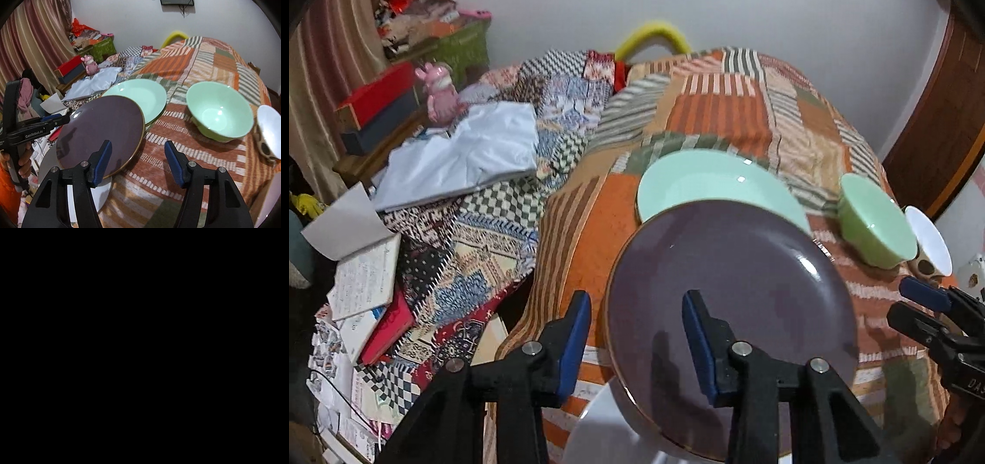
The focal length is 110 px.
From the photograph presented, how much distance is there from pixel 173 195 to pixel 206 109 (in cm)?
17.8

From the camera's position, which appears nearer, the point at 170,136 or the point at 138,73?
the point at 170,136

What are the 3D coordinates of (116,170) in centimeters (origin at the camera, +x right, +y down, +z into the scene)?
(-2.8, 7.3, 13.2)

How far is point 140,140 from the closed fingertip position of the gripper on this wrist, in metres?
0.026

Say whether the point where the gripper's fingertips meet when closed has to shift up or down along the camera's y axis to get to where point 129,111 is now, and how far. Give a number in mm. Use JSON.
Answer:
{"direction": "up", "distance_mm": 46}

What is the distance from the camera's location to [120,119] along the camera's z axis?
0.666 feet

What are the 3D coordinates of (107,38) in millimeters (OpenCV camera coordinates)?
(-440, -1161, 1267)

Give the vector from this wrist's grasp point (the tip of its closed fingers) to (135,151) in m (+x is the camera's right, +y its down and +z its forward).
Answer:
(-0.003, 0.013, 0.016)

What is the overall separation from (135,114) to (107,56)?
3.805ft

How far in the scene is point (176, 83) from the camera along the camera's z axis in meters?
0.302

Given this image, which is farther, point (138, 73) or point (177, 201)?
point (138, 73)

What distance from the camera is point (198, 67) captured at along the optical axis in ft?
1.044

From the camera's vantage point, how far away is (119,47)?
1486mm

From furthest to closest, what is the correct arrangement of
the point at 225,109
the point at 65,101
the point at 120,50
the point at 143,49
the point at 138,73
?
the point at 120,50 → the point at 143,49 → the point at 65,101 → the point at 138,73 → the point at 225,109

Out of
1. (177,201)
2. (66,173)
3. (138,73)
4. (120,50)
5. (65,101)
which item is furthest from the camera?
(120,50)

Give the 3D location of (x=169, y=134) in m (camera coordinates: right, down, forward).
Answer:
(0.057, 0.032, 0.181)

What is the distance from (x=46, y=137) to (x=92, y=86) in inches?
17.20

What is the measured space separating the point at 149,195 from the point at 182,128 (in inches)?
4.96

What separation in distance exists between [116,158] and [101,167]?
0.075 metres

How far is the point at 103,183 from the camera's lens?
0.473 feet

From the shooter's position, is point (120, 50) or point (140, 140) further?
point (120, 50)

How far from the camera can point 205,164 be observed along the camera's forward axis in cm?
12.8

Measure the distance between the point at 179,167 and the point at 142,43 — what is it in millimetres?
1662

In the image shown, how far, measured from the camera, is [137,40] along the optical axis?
1.308 metres

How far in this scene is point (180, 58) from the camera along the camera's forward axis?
36.0 centimetres

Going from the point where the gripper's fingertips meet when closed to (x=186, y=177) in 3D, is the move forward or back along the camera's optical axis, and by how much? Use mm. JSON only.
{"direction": "back", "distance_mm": 66}

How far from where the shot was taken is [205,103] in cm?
19.6
